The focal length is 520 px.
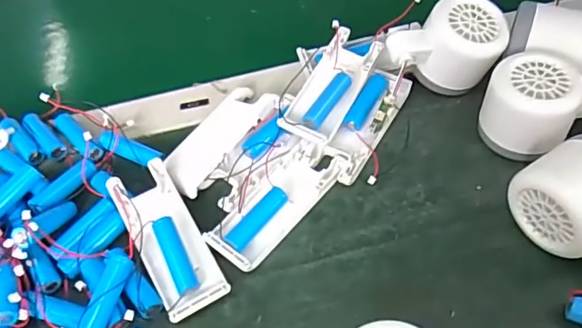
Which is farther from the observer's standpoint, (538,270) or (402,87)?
(402,87)

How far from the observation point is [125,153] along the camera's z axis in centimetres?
37.8

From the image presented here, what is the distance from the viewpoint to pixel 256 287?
32.5cm

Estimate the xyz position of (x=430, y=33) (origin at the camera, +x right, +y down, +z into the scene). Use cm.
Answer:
(10.1, -9.4, 37.7)

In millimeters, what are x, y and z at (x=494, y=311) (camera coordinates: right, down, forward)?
(118, 86, 304)

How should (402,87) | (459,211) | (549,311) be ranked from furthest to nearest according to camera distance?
(402,87)
(459,211)
(549,311)

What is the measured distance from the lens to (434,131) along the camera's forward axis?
0.392 m

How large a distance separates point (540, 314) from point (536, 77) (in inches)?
5.93

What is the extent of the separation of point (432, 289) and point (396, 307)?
2.4 cm

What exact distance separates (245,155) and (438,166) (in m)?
0.137

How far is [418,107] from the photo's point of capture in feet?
1.324

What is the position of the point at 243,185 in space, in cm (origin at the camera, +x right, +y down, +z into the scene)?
(-3.3, 1.5, 36.1)

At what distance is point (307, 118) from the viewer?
14.69 inches

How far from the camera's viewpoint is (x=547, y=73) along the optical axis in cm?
34.6

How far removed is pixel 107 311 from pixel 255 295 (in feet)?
0.283

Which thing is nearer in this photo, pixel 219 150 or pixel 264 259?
pixel 264 259

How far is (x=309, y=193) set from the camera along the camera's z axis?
0.359 metres

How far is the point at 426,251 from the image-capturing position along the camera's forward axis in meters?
0.331

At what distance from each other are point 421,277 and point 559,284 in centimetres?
7.9

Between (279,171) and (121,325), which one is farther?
(279,171)

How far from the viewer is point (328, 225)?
34.8cm

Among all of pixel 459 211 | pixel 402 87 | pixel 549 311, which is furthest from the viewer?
pixel 402 87

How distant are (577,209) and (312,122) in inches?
6.82
